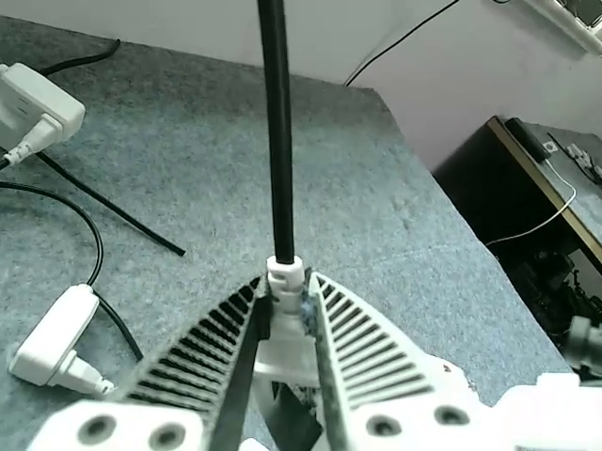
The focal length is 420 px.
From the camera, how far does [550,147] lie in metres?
1.113

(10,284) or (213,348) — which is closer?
(213,348)

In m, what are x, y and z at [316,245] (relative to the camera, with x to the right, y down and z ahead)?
(0.014, 0.019, 0.384)

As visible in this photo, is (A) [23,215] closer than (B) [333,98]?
Yes

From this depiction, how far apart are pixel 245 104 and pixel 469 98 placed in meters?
0.687

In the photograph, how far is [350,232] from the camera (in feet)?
1.381

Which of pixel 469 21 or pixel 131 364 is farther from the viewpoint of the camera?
pixel 469 21

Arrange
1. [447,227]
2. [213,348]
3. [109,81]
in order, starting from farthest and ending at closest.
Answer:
1. [447,227]
2. [109,81]
3. [213,348]

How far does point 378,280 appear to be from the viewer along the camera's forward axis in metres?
0.403

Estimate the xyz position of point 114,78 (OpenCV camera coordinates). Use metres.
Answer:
(-0.162, -0.127, 0.370)

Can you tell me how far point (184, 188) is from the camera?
1.121 feet

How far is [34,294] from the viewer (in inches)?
9.53

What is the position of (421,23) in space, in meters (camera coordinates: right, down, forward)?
(0.198, -0.331, 0.698)

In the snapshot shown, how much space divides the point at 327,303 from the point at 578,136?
4.853 feet

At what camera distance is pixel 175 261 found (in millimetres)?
300

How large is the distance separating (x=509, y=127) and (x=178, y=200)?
1.022m

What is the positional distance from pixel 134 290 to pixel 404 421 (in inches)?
9.29

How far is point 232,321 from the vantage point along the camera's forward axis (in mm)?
108

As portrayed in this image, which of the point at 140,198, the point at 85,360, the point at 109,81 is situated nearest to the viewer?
the point at 85,360

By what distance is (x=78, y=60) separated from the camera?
1.171 ft

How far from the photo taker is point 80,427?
0.072 m

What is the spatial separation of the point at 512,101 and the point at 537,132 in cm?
16.4

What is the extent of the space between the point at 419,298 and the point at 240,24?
1.294 ft
